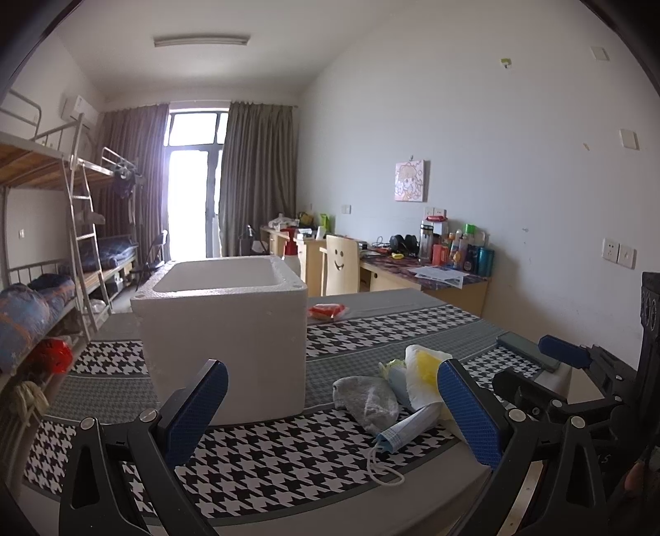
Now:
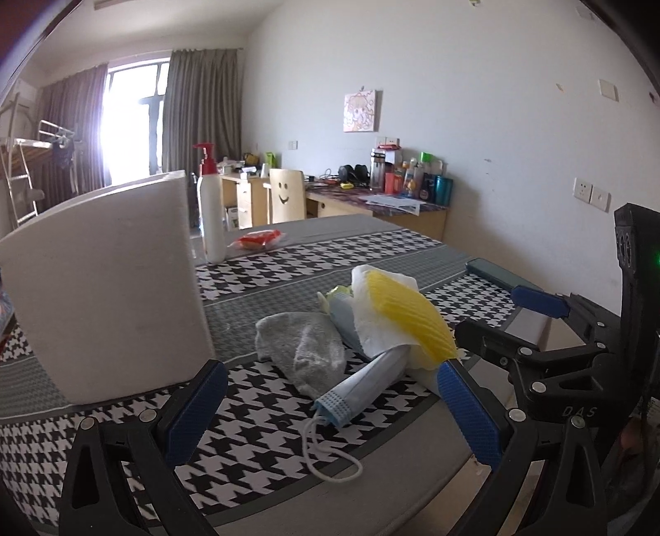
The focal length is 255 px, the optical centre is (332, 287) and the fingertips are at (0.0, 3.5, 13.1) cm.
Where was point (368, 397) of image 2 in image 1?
[412, 434]
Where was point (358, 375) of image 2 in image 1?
[407, 420]
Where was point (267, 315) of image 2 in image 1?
[340, 376]
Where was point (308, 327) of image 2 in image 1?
[373, 388]
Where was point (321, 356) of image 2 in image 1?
[382, 407]
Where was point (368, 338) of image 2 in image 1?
[415, 397]
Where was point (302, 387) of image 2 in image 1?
[367, 427]
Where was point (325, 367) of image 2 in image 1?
[386, 414]
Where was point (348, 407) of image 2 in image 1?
[400, 439]
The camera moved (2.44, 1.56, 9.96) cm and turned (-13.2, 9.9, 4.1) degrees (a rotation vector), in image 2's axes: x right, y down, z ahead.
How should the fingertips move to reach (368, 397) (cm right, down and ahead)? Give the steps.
Same point in image 1: (412, 434)
Lens distortion: too large to triangulate
Depth by eye ≈ 15.7 cm
Right of the camera ≈ 2.4 cm
Down from the camera ≈ 7.3 cm
Offset = (right, down, depth) − fingertips = (2.4, 7.3, 15.7) − (0.0, 3.5, 13.1) = (2.4, 3.8, 2.6) cm
Between the fingers? no
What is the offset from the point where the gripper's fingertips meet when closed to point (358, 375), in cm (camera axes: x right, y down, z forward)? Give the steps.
Same point in image 1: (407, 420)
Lens distortion: too large to triangulate
Depth by eye ≈ 16.0 cm
Right of the camera ≈ 1.7 cm
Down from the camera ≈ 5.8 cm
Offset = (right, down, depth) − fingertips = (1.7, 5.8, 16.0) − (0.0, 3.5, 13.1) = (1.7, 2.3, 2.9) cm
Between the fingers? no
